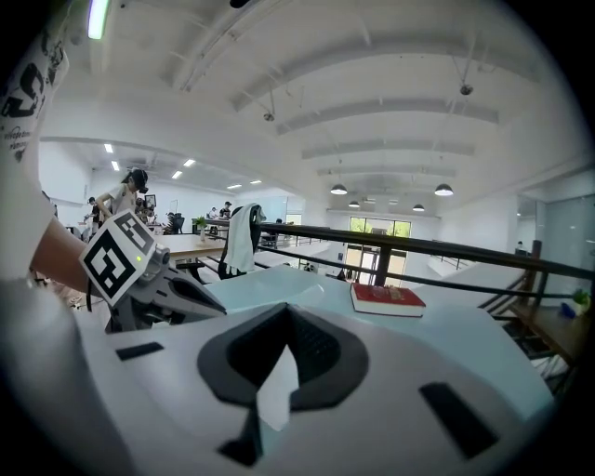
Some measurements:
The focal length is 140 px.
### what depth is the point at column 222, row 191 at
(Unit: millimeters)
roughly 5850 millimeters

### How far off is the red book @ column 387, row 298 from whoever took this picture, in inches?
roughly 16.9 inches

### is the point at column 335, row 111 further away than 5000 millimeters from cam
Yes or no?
no

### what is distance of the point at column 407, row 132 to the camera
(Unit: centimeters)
roughly 255.1 centimeters

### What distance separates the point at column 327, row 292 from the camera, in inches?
roughly 23.4 inches

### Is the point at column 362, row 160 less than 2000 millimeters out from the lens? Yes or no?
no

